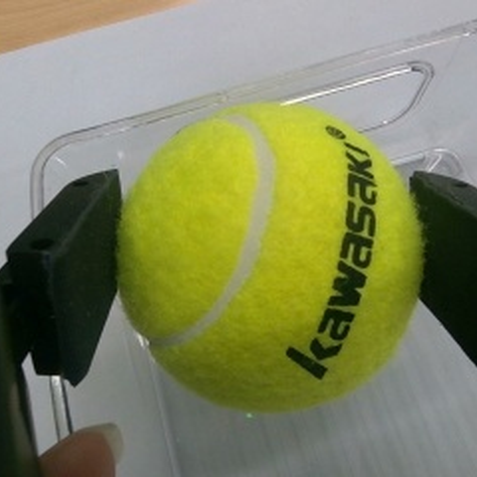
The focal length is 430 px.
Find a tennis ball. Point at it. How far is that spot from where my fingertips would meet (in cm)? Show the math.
Where the fingertips would meet: at (255, 220), depth ≈ 10.8 cm
Tennis ball: at (269, 257), depth ≈ 8.1 cm
Forward = object depth - fingertip depth = 8.1 - 10.8 = -2.7 cm
Right of the fingertips ≈ 0.1 cm
Down from the fingertips ≈ 0.8 cm
Straight-line distance = √(forward² + right² + down²) = √((-2.7)² + 0.1² + 0.8²) = 2.8 cm
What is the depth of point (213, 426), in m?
0.16
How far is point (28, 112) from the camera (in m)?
0.22
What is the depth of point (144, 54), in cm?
22.6
